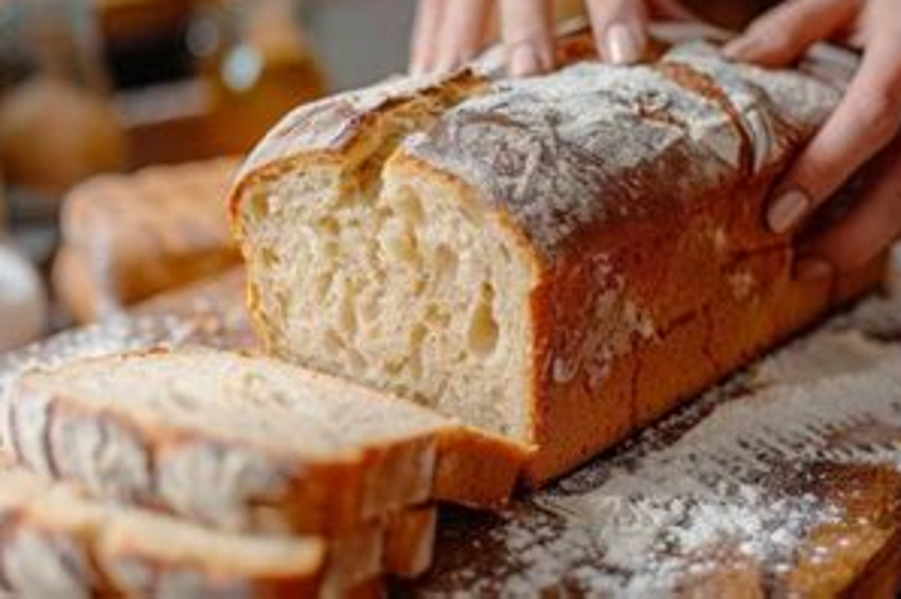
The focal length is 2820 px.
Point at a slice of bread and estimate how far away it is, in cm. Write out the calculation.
Pixel: (249, 440)
Endpoints: (1, 415), (515, 476)
Size in pixels = √((515 - 1)² + (476 - 415)²) = 518 px
Actual size ≈ 13.5 cm
Distance = focal length × actual size / size in pixels = 2820 × 13.5 / 518 = 73.5 cm
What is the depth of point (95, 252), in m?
1.001
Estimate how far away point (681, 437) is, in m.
0.856
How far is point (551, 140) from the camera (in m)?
0.832
